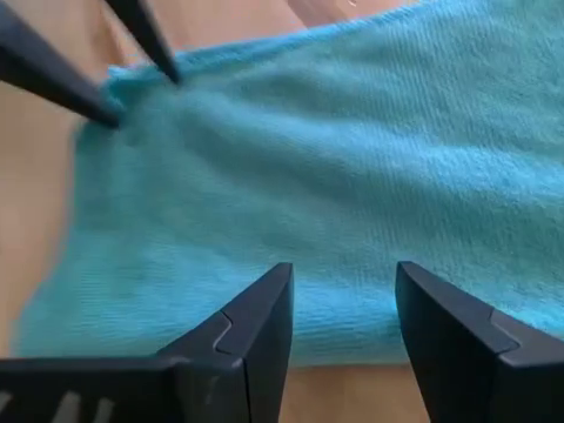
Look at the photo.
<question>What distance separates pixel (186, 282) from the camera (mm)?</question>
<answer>Roughly 149 millimetres</answer>
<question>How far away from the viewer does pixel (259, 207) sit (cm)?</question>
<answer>Roughly 15 centimetres</answer>
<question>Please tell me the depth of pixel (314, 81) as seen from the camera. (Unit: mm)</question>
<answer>Roughly 158 millimetres</answer>
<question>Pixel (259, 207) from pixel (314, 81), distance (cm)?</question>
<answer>Roughly 6 centimetres</answer>
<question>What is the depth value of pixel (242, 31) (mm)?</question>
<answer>Roughly 189 millimetres</answer>
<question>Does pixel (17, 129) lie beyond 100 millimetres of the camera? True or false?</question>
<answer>True</answer>
